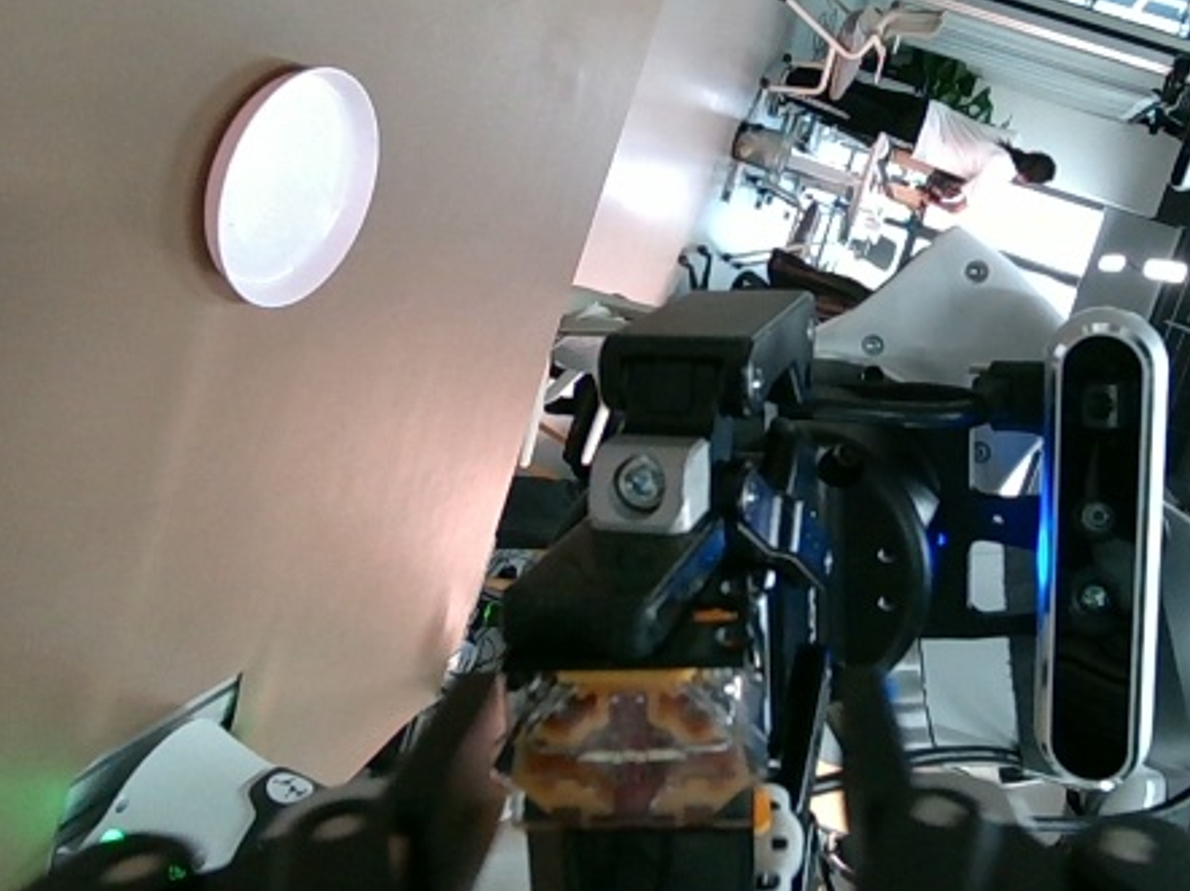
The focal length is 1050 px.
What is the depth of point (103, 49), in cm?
58.7
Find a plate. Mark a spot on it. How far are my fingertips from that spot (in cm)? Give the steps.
Where the fingertips would meet: at (675, 720), depth ≈ 16.4 cm
Plate: at (292, 179), depth ≈ 79.0 cm
Ahead = object depth - fingertip depth = 79.0 - 16.4 = 62.6 cm
Right of the fingertips ≈ -33.0 cm
Down from the fingertips ≈ -17.4 cm
Distance = sqrt(ahead^2 + right^2 + down^2) = sqrt(62.6^2 + (-33.0)^2 + (-17.4)^2) = 72.9 cm
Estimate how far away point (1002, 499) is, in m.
0.219
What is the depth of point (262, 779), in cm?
88.8
